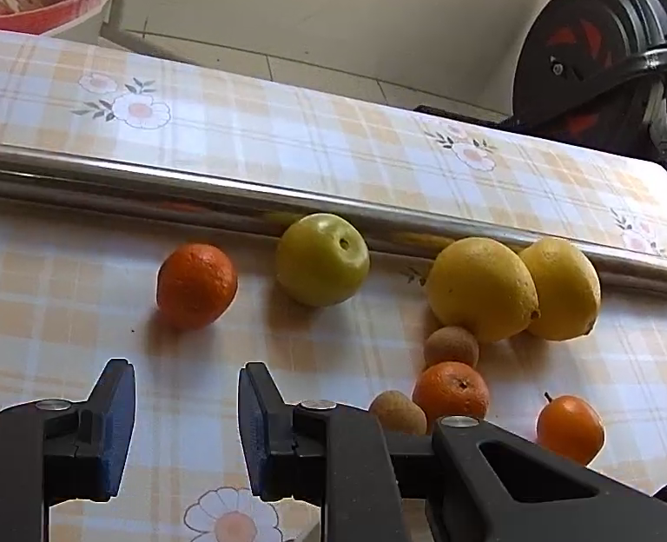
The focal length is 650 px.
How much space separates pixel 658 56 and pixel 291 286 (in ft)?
3.625

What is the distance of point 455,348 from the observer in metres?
0.331

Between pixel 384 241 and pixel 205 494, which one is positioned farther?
pixel 384 241

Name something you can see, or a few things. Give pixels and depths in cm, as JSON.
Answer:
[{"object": "exercise bike", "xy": [620, 52], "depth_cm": 119.8}, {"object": "apple", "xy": [321, 260], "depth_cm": 31.6}]

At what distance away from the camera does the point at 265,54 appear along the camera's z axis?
1.483 metres

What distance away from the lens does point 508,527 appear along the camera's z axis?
0.072m

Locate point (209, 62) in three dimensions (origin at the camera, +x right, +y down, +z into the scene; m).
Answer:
(-0.266, -0.463, 1.377)

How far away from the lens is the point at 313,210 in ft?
1.170

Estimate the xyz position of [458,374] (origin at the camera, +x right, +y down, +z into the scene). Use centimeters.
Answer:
(6.2, 5.0, 30.9)

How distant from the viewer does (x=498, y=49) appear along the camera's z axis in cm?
162.4

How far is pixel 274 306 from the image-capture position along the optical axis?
33.2cm

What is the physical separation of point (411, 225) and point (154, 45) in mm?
1129

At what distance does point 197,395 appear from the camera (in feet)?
0.920

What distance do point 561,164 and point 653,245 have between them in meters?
0.116

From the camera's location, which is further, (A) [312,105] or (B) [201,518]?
(A) [312,105]

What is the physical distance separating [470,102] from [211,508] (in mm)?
1644

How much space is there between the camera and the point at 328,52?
152.9 cm

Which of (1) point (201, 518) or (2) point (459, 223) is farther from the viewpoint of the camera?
(2) point (459, 223)
